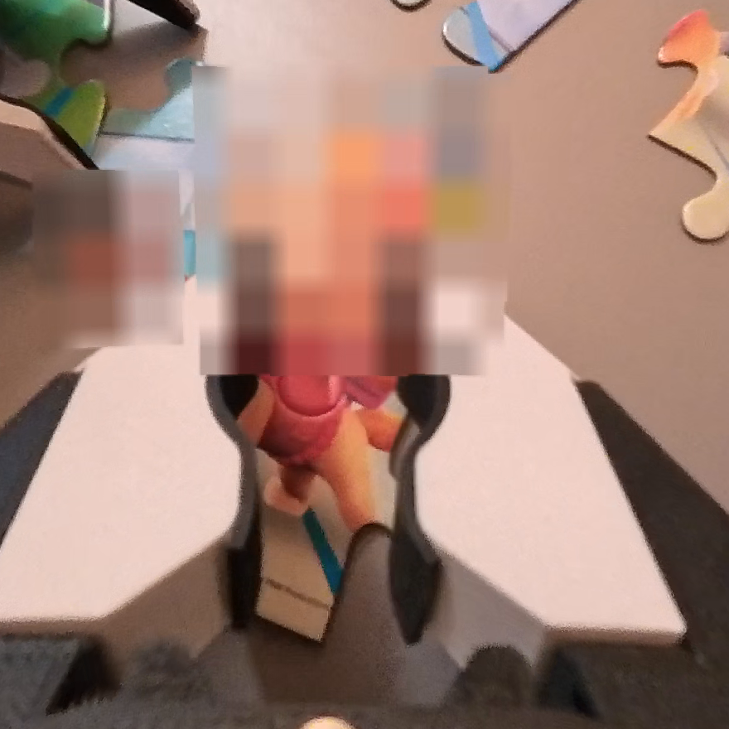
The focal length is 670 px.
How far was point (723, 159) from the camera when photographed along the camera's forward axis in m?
0.157

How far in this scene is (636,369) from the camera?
15.1 centimetres

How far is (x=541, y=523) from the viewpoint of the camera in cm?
7.6

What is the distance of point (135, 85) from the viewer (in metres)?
0.176

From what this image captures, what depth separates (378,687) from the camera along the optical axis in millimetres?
144

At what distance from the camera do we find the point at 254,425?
0.482ft
